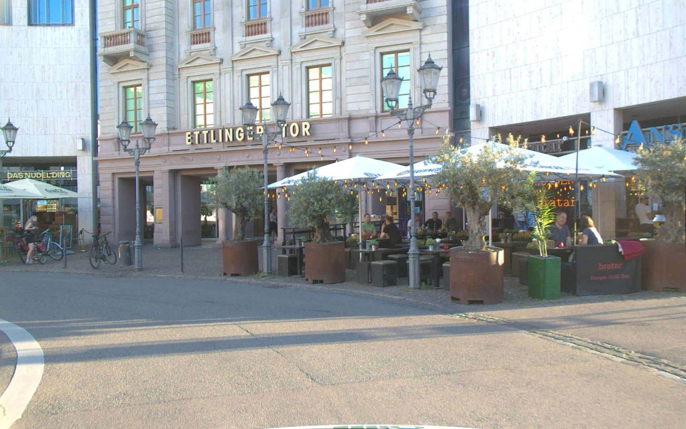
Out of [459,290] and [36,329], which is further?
[459,290]

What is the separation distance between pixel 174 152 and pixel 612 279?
19596 millimetres

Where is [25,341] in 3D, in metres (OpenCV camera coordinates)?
(-3.98, 1.53, 7.10)

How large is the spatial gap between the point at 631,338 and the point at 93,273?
15114mm

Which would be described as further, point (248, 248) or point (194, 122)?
point (194, 122)

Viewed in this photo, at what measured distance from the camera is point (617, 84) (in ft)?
55.1

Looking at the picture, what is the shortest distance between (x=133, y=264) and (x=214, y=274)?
4.59m

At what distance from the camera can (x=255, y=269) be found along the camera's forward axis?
50.7 feet

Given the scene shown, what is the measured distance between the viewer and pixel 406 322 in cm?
820

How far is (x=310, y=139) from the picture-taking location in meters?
22.8

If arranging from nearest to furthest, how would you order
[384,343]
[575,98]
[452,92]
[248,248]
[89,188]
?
1. [384,343]
2. [248,248]
3. [575,98]
4. [452,92]
5. [89,188]

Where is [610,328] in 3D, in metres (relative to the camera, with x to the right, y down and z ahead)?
(3.40, 1.46, 7.50)

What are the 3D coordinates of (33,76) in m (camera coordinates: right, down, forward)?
(-15.19, -6.16, 27.79)

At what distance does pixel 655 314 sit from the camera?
8.47 meters

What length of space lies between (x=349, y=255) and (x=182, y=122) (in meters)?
13.4

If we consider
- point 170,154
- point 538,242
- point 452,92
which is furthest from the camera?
point 170,154

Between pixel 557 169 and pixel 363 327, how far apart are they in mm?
5704

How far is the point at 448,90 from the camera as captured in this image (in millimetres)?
20824

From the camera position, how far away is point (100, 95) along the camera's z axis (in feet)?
89.5

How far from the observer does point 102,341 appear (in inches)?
277

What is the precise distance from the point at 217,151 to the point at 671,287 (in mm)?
18354

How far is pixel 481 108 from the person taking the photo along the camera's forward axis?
20.4m

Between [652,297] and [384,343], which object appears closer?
[384,343]
